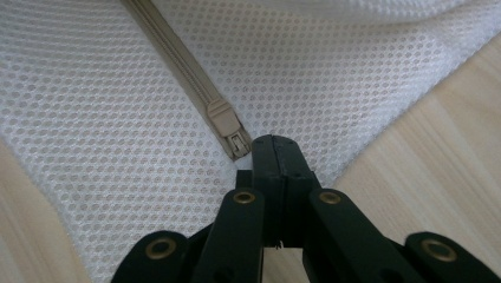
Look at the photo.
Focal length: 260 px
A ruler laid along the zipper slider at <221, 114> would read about 2.5 cm.
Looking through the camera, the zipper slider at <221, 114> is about 10.2 cm away.
